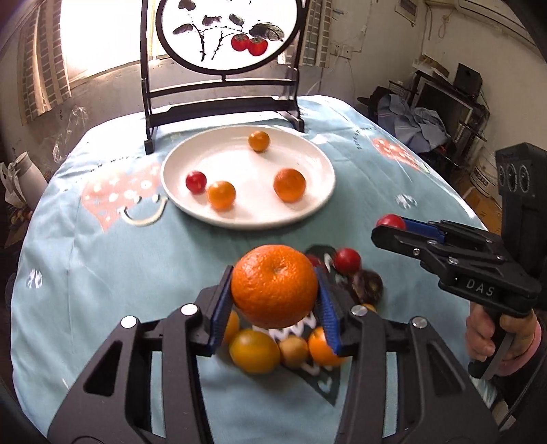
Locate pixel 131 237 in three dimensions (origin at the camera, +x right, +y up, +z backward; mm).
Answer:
(-174, -26, -214)

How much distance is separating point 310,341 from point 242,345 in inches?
2.28

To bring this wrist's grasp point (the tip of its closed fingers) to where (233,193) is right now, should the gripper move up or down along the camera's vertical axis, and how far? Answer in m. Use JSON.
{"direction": "up", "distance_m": 0.063}

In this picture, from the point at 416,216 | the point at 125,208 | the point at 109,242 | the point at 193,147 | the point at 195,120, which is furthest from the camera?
the point at 195,120

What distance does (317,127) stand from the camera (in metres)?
0.483

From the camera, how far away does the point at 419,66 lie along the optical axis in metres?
0.893

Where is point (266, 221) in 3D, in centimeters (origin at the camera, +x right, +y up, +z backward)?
(-0.7, -0.5, -21.6)

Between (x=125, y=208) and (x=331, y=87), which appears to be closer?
(x=125, y=208)

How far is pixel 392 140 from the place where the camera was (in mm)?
509

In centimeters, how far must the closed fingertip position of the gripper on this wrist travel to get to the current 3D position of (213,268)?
10.3

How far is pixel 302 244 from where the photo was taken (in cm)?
24.4

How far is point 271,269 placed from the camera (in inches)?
3.73

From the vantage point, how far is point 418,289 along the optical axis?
8.22 inches

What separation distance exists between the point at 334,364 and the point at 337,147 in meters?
0.397

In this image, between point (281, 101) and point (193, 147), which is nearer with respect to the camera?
point (193, 147)

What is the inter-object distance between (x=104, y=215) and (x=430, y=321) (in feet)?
1.479

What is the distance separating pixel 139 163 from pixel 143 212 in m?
0.135

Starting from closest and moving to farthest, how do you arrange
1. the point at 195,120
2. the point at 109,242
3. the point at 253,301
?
1. the point at 253,301
2. the point at 109,242
3. the point at 195,120

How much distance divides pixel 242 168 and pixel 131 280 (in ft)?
0.764

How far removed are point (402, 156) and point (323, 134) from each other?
0.673 feet

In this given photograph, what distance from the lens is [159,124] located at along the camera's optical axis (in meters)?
0.385

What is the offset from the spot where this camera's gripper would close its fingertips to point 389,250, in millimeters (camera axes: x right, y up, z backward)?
(89, 9, -10)

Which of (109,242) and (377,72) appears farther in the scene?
(377,72)

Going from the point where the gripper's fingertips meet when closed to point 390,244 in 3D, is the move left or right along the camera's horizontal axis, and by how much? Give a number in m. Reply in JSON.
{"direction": "right", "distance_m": 0.088}

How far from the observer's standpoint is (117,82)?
634mm

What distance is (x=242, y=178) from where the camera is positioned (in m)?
0.311

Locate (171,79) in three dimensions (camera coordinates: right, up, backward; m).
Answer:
(-0.494, 0.663, -0.766)
